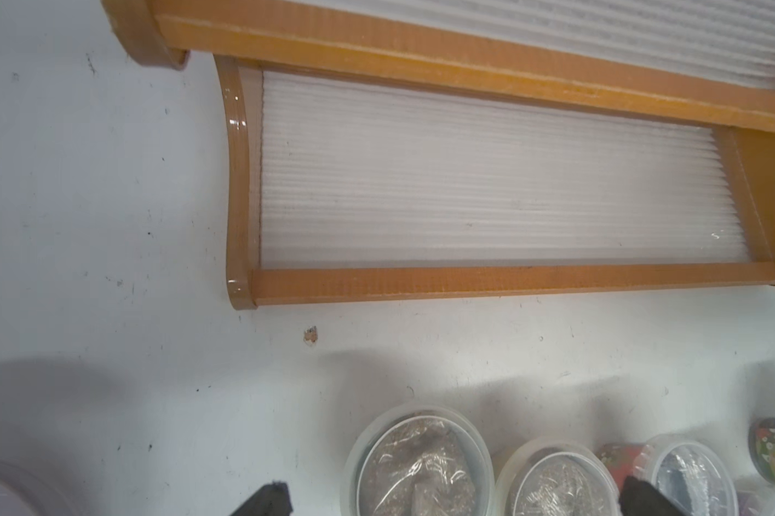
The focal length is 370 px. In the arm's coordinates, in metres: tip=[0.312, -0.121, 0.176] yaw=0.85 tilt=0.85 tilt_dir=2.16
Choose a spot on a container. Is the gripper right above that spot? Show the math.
Container: pixel (418, 474)
Where the gripper would land: (380, 457)
Gap right in the image ≈ 0.019 m
Gap up in the image ≈ -0.007 m
Image right, in the arm's axes = (cos(yaw), sin(yaw)) = (cos(0.85), sin(0.85)) = (0.660, 0.751)
Image up, in the arm's axes = (-sin(yaw), cos(yaw)) = (-0.751, 0.660)
Move = gap right · image right + gap up · image up = 0.019 · (0.660, 0.751) + (-0.007) · (-0.751, 0.660) = (0.018, 0.010) m
Target = tip + move = (0.312, -0.121) + (0.018, 0.010) = (0.330, -0.111) m
Distance to move = √(0.018² + 0.010²) = 0.021 m
Lined up (within 0.02 m)? 0.021 ≥ 0.02, so no
